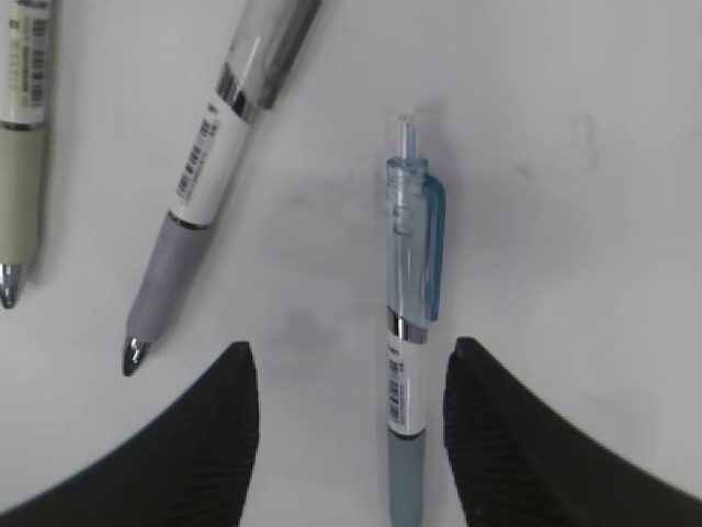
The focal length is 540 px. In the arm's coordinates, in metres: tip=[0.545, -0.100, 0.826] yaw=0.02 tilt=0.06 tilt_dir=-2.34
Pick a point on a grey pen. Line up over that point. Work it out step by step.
Grey pen: pixel (274, 26)
Going straight down, the gripper lands at: (350, 270)
Offset right in the picture ≈ -0.019 m
Offset up in the picture ≈ 0.065 m
Picture right, in the arm's axes = (cos(yaw), sin(yaw)) = (cos(0.02), sin(0.02)) = (1.000, 0.020)
Picture up, in the arm's axes = (-sin(yaw), cos(yaw)) = (-0.020, 1.000)
Move = offset right × picture right + offset up × picture up = -0.019 × (1.000, 0.020) + 0.065 × (-0.020, 1.000) = (-0.020, 0.065) m
New position = tip + move = (0.545, -0.100) + (-0.020, 0.065) = (0.525, -0.035) m
Length of the move = √((-0.020)² + 0.065²) = 0.068 m
Lined up before the move (within 0.02 m)? 0.068 ≥ 0.02, so no
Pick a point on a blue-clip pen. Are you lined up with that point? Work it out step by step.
Blue-clip pen: pixel (415, 192)
Going straight down, the gripper lands at: (350, 270)
Offset right in the picture ≈ 0.017 m
Offset up in the picture ≈ 0.026 m
Picture right, in the arm's axes = (cos(yaw), sin(yaw)) = (cos(0.02), sin(0.02)) = (1.000, 0.020)
Picture up, in the arm's axes = (-sin(yaw), cos(yaw)) = (-0.020, 1.000)
Move = offset right × picture right + offset up × picture up = 0.017 × (1.000, 0.020) + 0.026 × (-0.020, 1.000) = (0.016, 0.026) m
New position = tip + move = (0.545, -0.100) + (0.016, 0.026) = (0.561, -0.074) m
Length of the move = √(0.016² + 0.026²) = 0.031 m
Lined up (within 0.02 m)? 0.031 ≥ 0.02, so no
